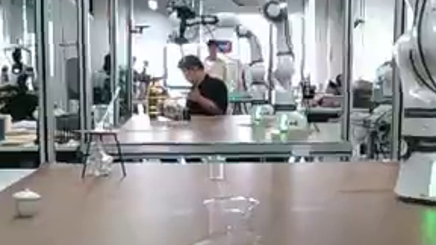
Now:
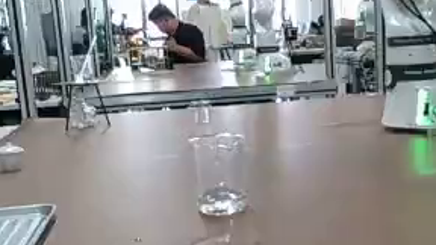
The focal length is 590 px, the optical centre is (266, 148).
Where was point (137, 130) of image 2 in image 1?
[151, 182]
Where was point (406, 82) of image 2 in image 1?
[421, 153]
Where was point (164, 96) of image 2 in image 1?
[180, 147]
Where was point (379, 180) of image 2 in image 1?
out of view
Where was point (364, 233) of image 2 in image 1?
out of view
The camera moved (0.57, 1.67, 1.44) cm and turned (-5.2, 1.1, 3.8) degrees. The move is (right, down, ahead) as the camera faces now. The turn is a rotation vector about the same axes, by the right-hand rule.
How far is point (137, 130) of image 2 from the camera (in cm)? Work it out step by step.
Match in image 1: (151, 182)
Lens distortion: small
With the camera's turn undone = (151, 182) rotated by (5.2, -1.1, -3.8) degrees = (140, 136)
Parallax in y = 136 - 130 = 6 px, too small to triangulate
Depth ~ 152.5 cm
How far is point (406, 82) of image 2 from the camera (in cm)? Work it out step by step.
Match in image 1: (421, 153)
Lens distortion: small
With the camera's turn undone = (421, 153) rotated by (5.2, -1.1, -3.8) degrees = (408, 90)
Parallax in y = 90 - 82 = 8 px, too small to triangulate
Depth ~ 130.1 cm
